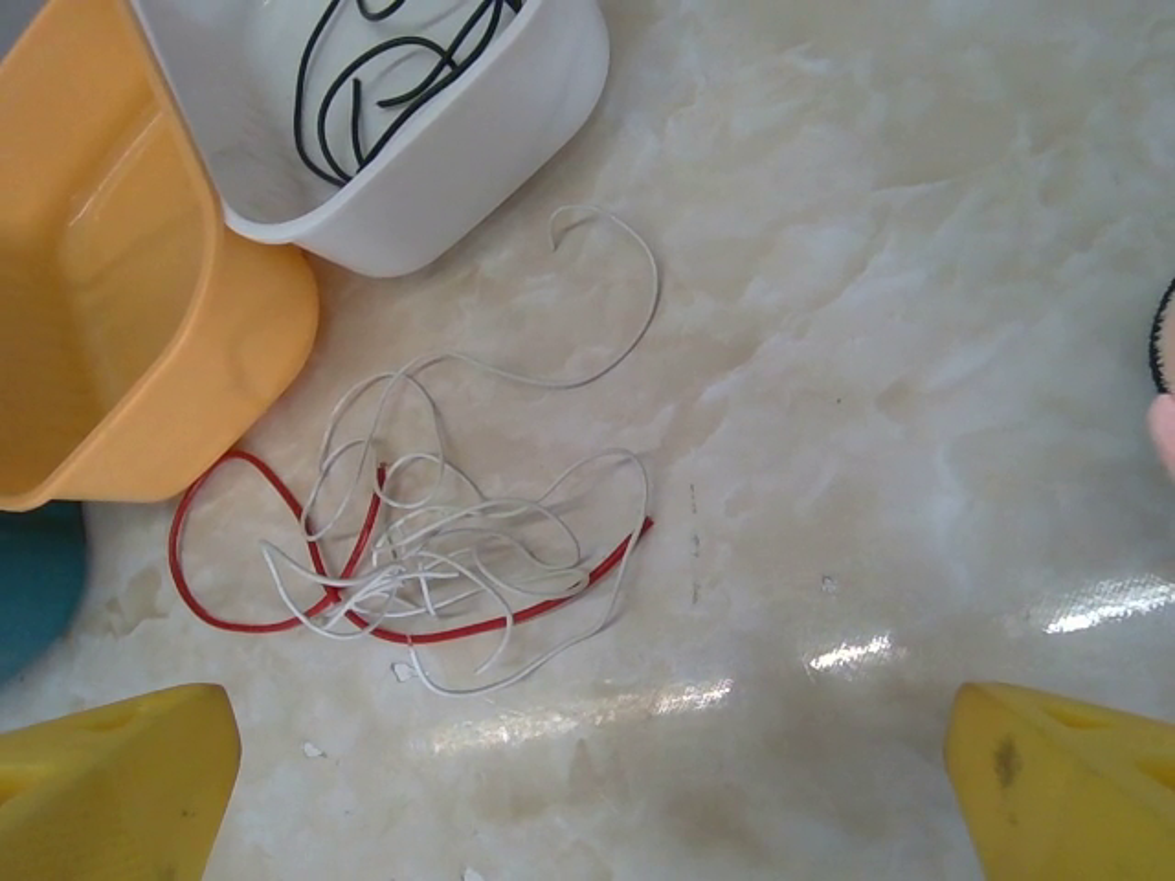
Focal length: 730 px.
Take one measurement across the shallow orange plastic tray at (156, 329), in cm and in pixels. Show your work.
Actual size ~ 17.3 cm
Edges: (158, 74), (158, 498)
Apparent size = 498 - 74 = 424 px
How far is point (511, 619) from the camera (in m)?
0.233
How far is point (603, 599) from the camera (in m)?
0.236
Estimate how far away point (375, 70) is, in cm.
33.5
